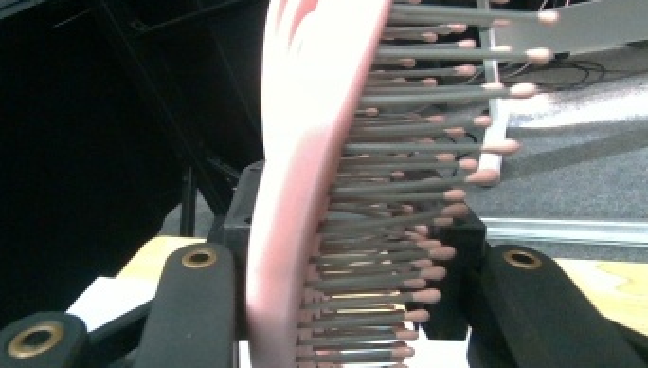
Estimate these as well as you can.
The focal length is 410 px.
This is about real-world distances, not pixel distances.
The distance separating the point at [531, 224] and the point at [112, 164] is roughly 1.249 m.
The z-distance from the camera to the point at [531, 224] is 1.187 m.
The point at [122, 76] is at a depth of 1.252 m.
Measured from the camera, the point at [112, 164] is 1.244 m away.
